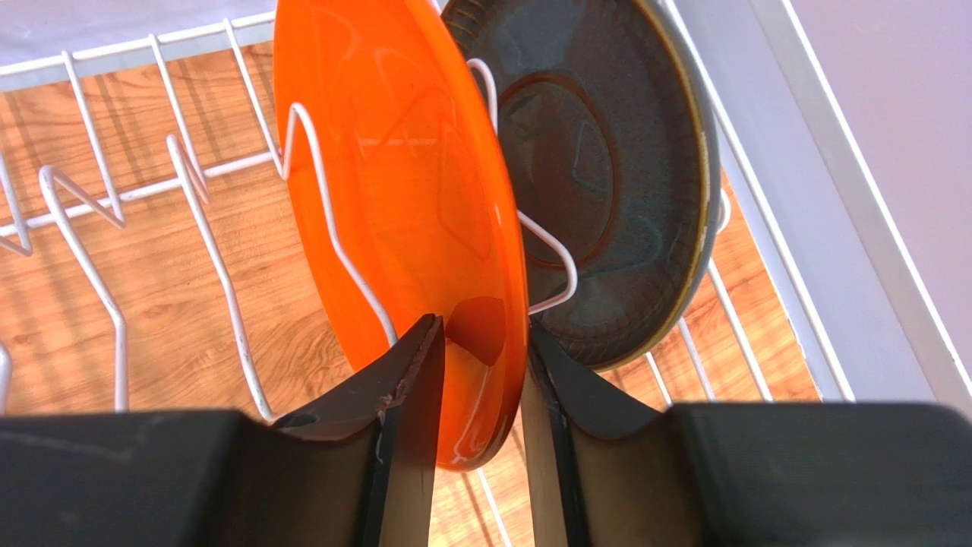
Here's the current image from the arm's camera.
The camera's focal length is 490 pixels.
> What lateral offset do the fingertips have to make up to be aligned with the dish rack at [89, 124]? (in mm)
153 mm left
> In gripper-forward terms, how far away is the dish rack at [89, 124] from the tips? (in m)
0.08 m
